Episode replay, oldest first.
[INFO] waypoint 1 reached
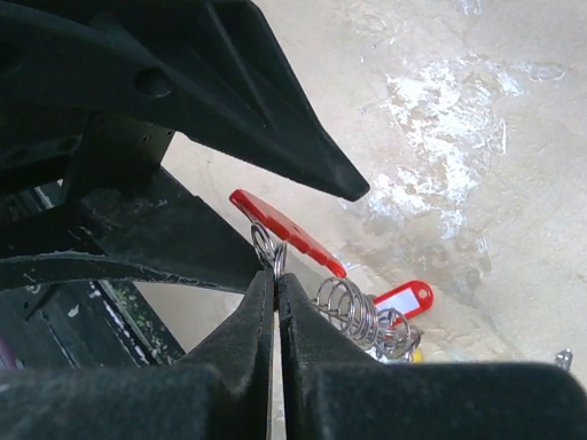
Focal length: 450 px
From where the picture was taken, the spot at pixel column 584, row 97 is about 0.29 m away.
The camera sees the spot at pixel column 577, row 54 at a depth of 0.30 m.
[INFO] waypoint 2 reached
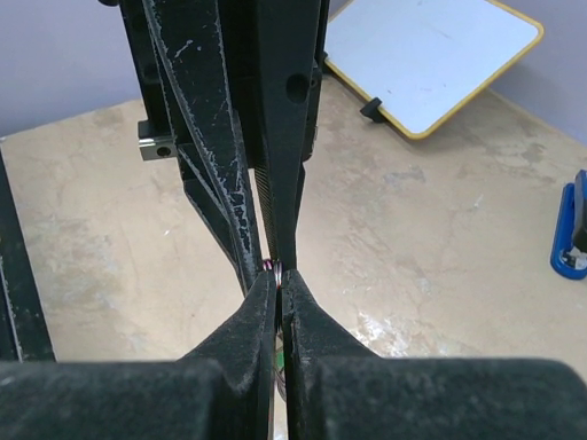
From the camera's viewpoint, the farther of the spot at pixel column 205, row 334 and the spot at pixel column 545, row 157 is the spot at pixel column 545, row 157.
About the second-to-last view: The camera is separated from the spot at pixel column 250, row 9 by 0.16 m.
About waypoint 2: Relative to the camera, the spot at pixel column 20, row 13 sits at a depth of 0.56 m.
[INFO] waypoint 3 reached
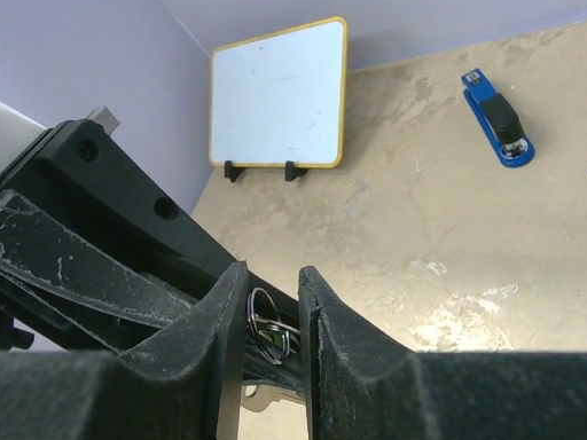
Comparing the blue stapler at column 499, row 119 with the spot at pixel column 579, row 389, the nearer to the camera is the spot at pixel column 579, row 389.
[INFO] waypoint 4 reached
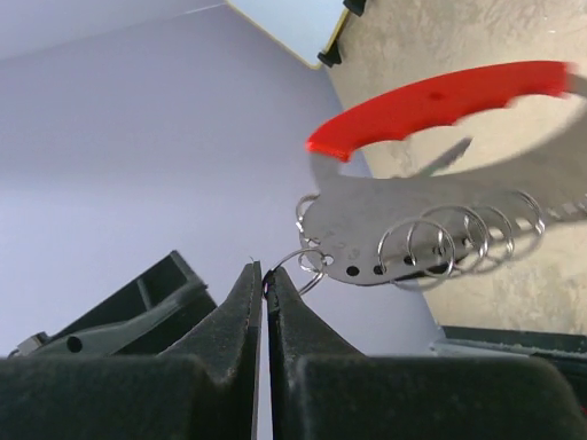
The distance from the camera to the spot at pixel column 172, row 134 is 0.81 m.
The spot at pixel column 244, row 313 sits 0.10 m from the camera.
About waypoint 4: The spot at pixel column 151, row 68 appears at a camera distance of 0.83 m.
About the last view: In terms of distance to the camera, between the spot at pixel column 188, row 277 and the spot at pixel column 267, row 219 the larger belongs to the spot at pixel column 267, row 219.
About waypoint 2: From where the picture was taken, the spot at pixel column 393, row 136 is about 0.64 m away.
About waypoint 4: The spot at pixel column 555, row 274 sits 0.47 m from the camera.
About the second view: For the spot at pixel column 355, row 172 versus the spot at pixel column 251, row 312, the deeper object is the spot at pixel column 355, row 172.
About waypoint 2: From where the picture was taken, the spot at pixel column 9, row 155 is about 0.59 m away.
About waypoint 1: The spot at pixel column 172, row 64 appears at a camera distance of 0.13 m.
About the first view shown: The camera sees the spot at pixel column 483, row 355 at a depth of 0.28 m.
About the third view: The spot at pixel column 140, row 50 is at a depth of 0.79 m.
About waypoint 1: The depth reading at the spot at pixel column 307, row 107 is 0.16 m.
